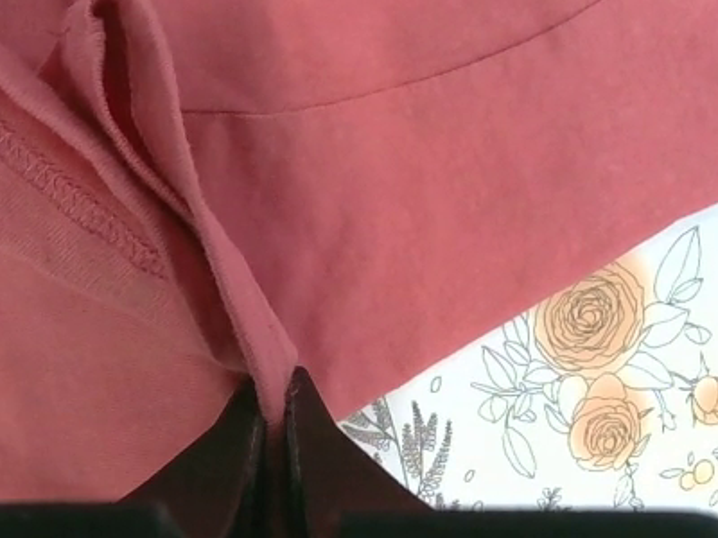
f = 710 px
Which lies at a shorter distance from the camera: the spot at [483, 476] or the spot at [85, 474]?
Answer: The spot at [85, 474] is in front.
So which is further, the spot at [467, 255] or the spot at [8, 391]?
Answer: The spot at [467, 255], by depth.
distance from camera to the spot at [453, 24]? A rough figure will do.
Answer: 195 millimeters, roughly.
Range to the spot at [668, 275]? A rough figure will do.
Answer: The camera is 237 millimeters from the spot at [668, 275].
How far does the camera sit from the spot at [135, 226]? A rough figure will do.
Answer: 130 millimeters.
What's the length of the vector from the spot at [135, 226] to the spot at [85, 474]? A rough figure will do.
Answer: I get 79 millimeters.
Please compute the straight-line distance between the spot at [453, 24] and the spot at [467, 255]. A rough figure will do.
Answer: Roughly 64 millimeters.
